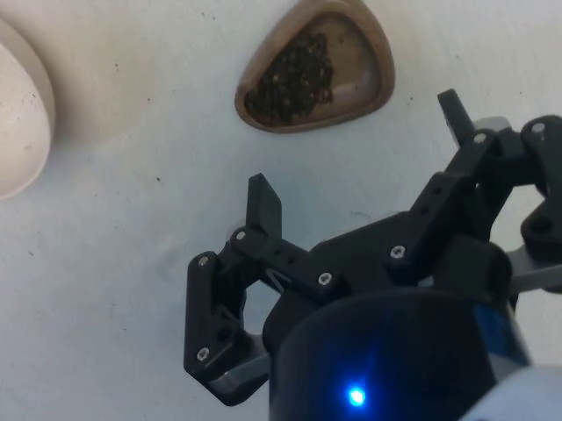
How far back from the bowl @ (22, 123) is the surface at (112, 276) along the optical axis? Answer in a sentence. Taking the bowl @ (22, 123) as the reference, the surface at (112, 276) is farther away by 3.6 in.
What is the direct line distance between the bowl @ (22, 123) and the cup @ (316, 77)? Answer in a sentence. The actual distance between the bowl @ (22, 123) and the cup @ (316, 77) is close to 7.3 in.
depth from camera for the cup @ (316, 77)
Answer in a sentence. Looking through the camera, the cup @ (316, 77) is about 12.6 in away.
Estimate how far the surface at (132, 224) lies from the surface at (273, 170) in the physical scene. Answer in a sentence. The distance of the surface at (273, 170) from the surface at (132, 224) is about 4.6 in.
Has the surface at (104, 162) got more than 20 in of space between it and the camera? no
Work out whether the surface at (132, 224) or the surface at (378, 57) is the more distant one. Answer in a sentence. Between the surface at (378, 57) and the surface at (132, 224), the one that lies farther from the camera is the surface at (132, 224).
